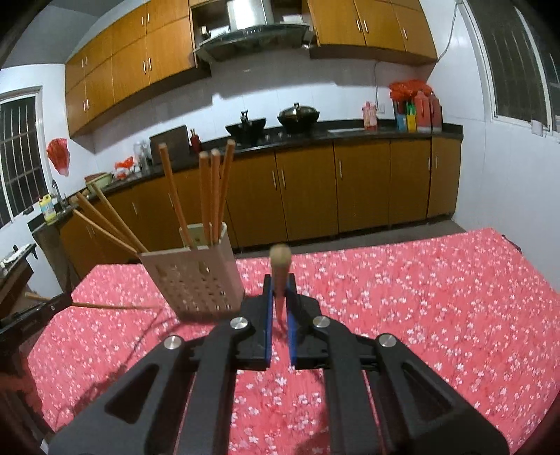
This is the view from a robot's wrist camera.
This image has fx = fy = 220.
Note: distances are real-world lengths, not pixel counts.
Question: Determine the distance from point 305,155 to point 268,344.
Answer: about 4.3 ft

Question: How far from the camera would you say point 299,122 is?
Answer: about 4.6 ft

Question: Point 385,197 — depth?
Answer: about 4.6 ft

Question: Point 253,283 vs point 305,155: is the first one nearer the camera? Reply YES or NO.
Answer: YES

